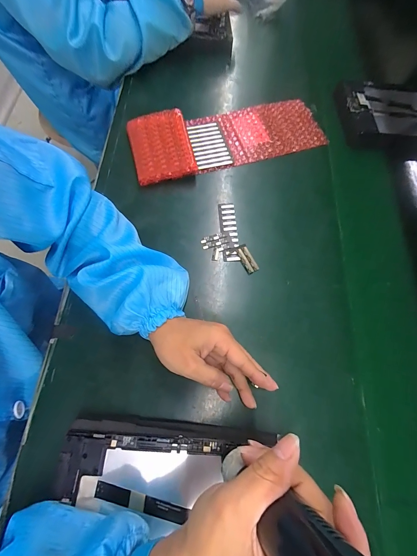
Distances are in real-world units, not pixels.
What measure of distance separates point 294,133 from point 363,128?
0.424 feet

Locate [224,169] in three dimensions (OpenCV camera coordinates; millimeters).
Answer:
(28, -181, 426)

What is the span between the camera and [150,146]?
41.4cm

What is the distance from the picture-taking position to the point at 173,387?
0.996 feet

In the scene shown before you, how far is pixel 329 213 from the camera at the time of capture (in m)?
0.40

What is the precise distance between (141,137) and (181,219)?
0.16 metres

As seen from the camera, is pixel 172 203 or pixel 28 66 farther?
pixel 28 66

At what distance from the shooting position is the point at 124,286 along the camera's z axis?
0.29 metres

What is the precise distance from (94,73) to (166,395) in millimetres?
565

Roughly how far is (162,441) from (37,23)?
66.8 centimetres

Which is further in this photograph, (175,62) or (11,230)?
(175,62)

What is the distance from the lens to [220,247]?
367mm

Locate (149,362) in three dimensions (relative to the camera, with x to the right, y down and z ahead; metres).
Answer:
(-0.074, 0.108, 0.317)

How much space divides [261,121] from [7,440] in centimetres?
59.3

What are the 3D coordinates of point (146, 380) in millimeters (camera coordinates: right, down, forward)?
(-75, 127, 306)

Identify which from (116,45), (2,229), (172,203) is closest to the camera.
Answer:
(2,229)

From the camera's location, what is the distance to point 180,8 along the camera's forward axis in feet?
1.51

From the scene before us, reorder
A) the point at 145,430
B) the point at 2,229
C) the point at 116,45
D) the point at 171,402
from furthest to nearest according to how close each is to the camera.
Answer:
the point at 116,45 → the point at 171,402 → the point at 145,430 → the point at 2,229

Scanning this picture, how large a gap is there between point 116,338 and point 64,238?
135 mm

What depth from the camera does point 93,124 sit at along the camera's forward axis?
2.254 feet

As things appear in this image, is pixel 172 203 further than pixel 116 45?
No

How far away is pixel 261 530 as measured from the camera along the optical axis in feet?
0.44

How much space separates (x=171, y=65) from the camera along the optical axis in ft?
1.71
